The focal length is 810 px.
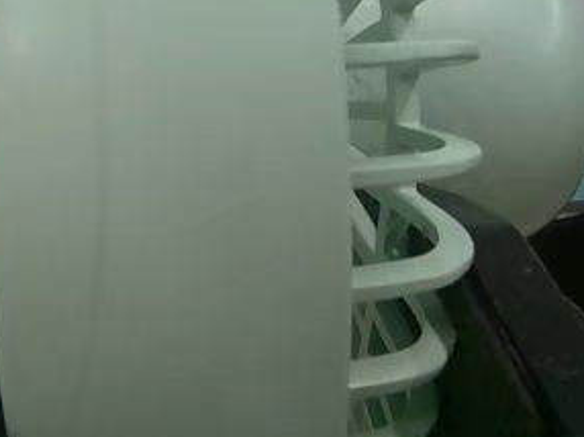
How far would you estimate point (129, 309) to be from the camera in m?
0.056

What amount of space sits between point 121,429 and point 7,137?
2.3cm

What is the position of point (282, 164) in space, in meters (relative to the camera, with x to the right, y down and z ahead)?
(-0.001, -0.004, 0.058)

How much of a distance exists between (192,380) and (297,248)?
0.012 meters

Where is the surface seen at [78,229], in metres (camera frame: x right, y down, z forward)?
(-0.015, 0.001, 0.055)

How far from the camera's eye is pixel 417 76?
0.082 meters

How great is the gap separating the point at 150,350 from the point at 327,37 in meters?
0.026

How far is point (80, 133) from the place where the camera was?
5.5 centimetres

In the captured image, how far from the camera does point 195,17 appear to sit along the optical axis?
0.057 metres

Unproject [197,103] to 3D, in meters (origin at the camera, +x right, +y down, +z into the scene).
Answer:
(-0.007, -0.008, 0.057)

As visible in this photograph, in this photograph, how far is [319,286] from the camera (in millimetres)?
59

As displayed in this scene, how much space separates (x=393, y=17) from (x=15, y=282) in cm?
4.5

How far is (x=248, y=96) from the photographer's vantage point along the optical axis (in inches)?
2.25

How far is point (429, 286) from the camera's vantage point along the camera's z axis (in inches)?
2.74

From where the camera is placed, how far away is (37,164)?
0.178 feet

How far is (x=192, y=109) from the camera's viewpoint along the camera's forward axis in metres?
0.056
